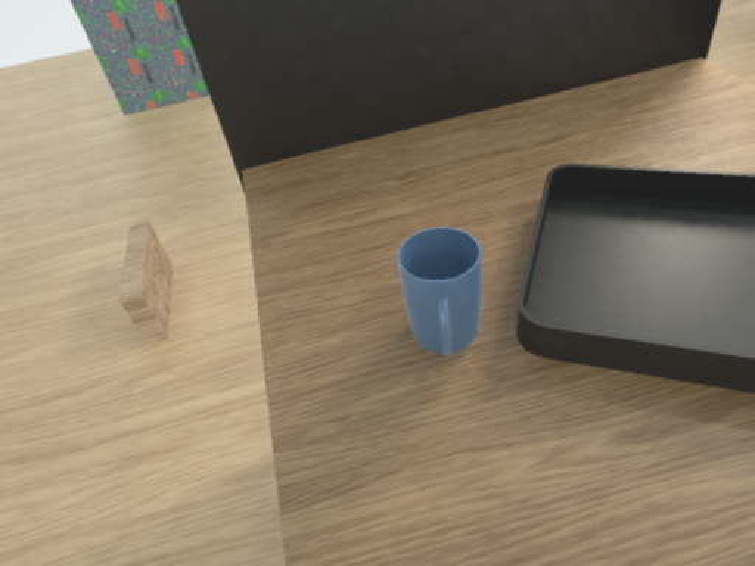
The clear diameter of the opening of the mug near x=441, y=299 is 8.0cm.
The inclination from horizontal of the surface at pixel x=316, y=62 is 90 deg.
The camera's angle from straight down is 48 deg.
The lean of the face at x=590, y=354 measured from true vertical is 0 deg.
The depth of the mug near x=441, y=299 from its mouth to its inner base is 11.0cm.
